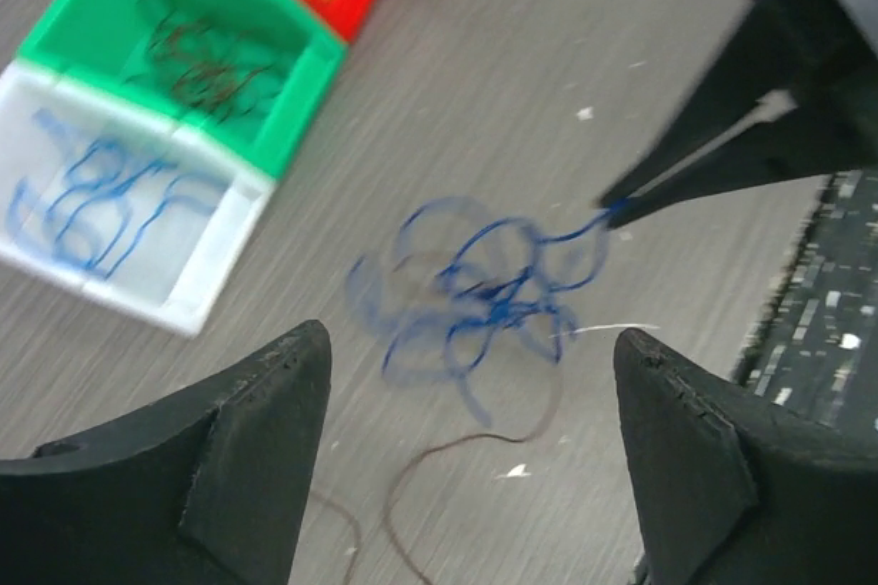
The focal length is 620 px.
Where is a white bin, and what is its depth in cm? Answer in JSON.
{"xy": [32, 194], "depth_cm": 44.8}
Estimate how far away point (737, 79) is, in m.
0.17
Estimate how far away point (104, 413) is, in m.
0.43
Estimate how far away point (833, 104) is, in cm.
14.4
